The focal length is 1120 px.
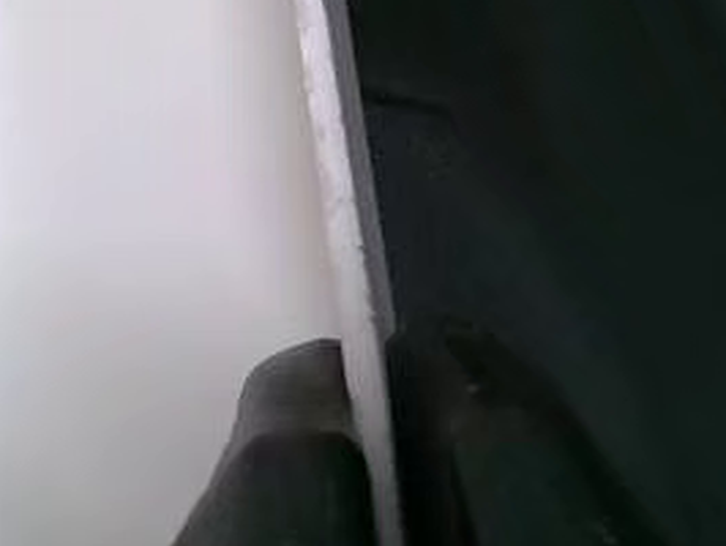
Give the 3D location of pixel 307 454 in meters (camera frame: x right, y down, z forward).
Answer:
(-0.004, 0.012, 0.072)

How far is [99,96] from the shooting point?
15.8cm

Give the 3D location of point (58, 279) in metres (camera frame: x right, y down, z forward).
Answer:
(-0.041, 0.001, 0.148)

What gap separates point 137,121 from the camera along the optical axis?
0.15 meters

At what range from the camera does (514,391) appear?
0.07 m

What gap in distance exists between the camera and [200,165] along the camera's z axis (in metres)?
0.15

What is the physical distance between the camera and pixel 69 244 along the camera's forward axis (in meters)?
0.15

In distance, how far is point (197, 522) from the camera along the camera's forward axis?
0.238ft

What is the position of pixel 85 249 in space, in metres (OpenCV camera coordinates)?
(-0.038, -0.003, 0.149)

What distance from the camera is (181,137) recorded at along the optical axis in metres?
0.15

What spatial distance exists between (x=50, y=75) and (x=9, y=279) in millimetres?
33

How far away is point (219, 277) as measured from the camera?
14.0cm

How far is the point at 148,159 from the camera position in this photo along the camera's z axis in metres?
0.15
